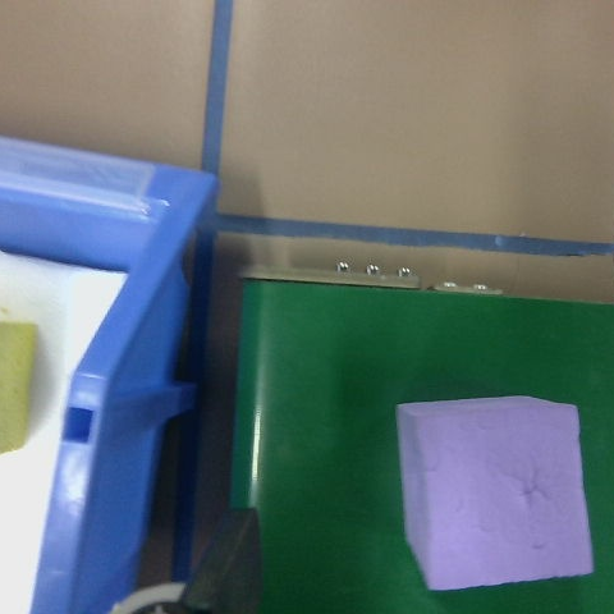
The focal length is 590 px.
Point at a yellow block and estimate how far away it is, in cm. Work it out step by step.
Location: (7, 344)
Edge pixels: (7, 322), (7, 450)
Apparent size = 450 - 322 = 128 px
True size ≈ 5.8 cm
Depth = focal length · true size / apparent size = 590 · 5.8 / 128 = 26.7 cm
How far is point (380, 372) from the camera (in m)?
0.262
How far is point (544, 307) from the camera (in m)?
0.271
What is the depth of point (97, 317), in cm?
28.8
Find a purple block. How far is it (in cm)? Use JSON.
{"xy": [495, 514], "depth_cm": 20.0}
